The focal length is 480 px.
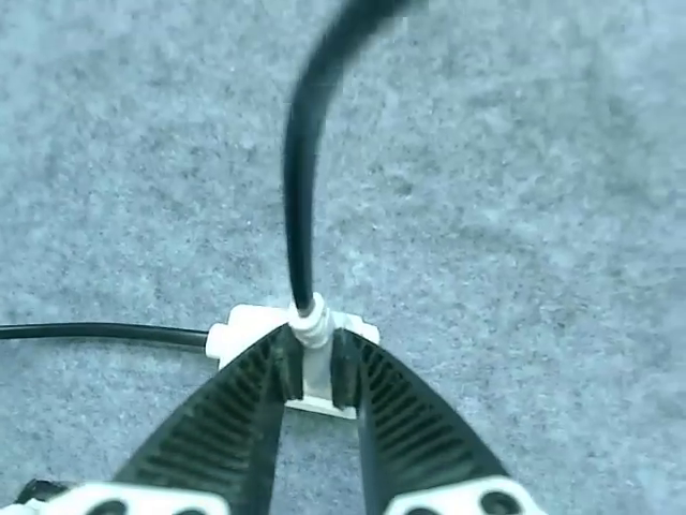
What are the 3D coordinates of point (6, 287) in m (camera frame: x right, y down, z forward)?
(-0.105, 0.009, 0.147)

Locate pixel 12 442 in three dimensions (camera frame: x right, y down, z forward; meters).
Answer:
(-0.113, 0.061, 0.159)

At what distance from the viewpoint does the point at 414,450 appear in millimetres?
89

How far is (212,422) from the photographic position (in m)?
0.092

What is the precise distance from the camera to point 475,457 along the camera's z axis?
8.7 cm

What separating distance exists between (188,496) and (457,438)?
0.157 feet

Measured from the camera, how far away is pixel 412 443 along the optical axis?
0.090 meters

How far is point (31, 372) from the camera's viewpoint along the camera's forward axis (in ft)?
0.493

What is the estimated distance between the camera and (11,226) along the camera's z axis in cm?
14.1

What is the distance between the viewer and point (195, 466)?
83 mm

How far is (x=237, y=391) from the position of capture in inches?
3.92

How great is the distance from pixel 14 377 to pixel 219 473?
108mm

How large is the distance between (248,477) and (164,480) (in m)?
0.014
